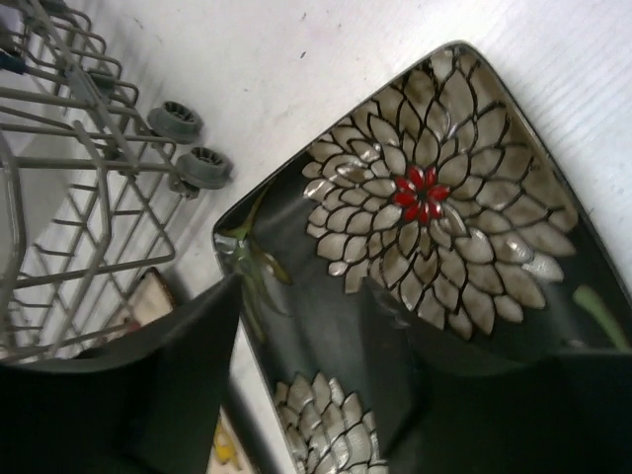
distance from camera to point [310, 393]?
Around 23.7 centimetres.
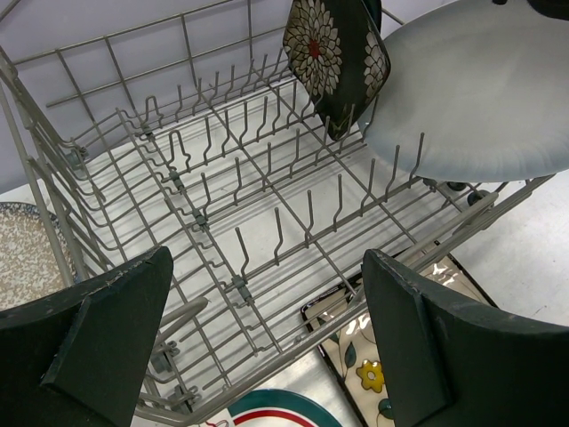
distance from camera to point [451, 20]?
Around 38.0 centimetres.
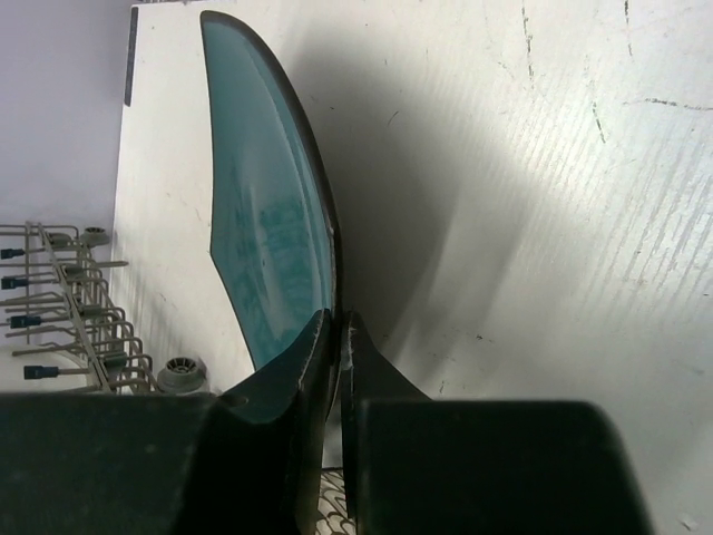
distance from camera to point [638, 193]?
Around 12.0 centimetres.
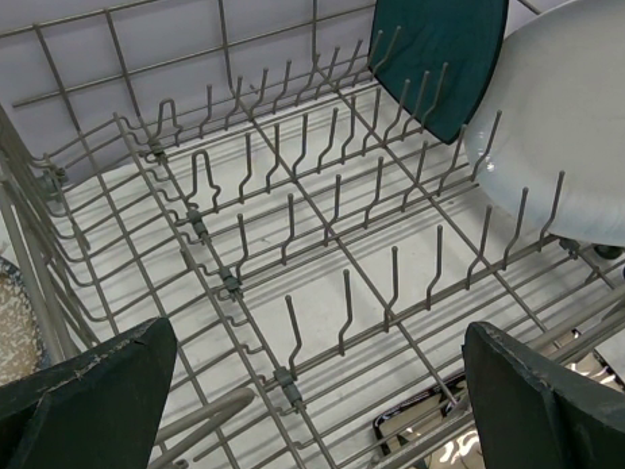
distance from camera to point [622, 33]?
Around 39.8 centimetres.
